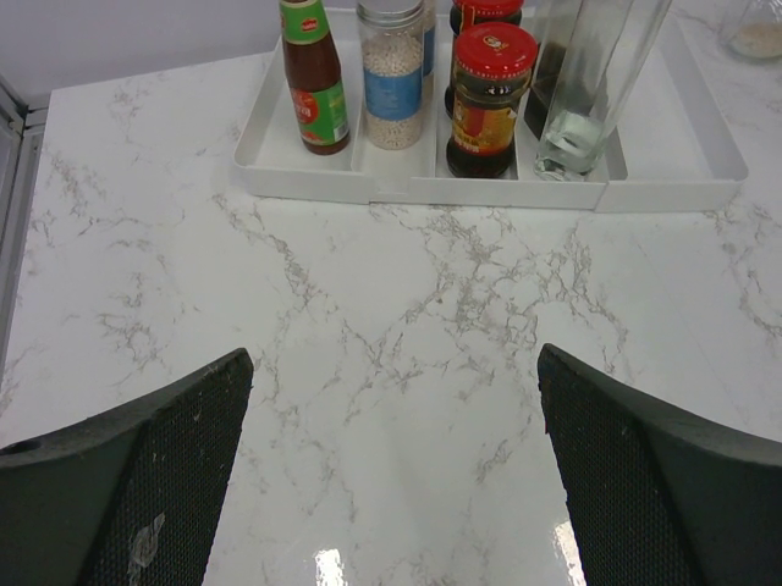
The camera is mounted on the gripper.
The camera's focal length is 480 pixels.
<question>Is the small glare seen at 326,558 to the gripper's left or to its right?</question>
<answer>I'd say left.</answer>
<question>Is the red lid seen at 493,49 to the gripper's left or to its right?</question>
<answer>I'd say right.</answer>
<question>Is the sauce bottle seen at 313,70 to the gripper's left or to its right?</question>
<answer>I'd say left.</answer>
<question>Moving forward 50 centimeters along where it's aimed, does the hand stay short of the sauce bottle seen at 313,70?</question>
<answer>Nope.</answer>
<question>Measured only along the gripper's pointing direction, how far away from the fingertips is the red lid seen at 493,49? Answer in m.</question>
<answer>About 0.312 meters along the axis.</answer>
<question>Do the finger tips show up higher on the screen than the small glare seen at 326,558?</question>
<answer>Yep.</answer>
